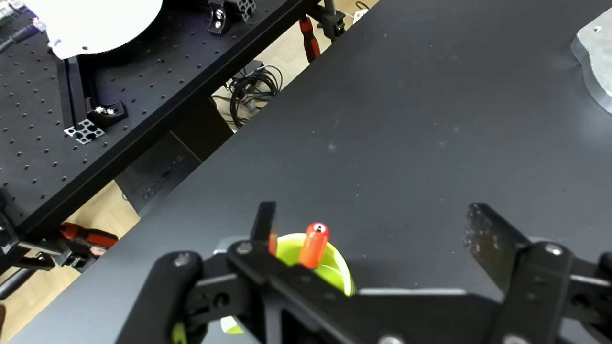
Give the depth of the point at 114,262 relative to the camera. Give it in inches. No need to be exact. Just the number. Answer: 17
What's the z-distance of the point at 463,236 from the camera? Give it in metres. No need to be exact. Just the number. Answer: 0.36
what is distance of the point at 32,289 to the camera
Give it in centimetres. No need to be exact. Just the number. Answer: 133
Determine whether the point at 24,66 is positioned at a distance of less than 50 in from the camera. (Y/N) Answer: Y
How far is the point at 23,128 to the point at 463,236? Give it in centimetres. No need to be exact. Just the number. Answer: 57
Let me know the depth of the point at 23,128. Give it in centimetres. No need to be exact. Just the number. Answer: 47
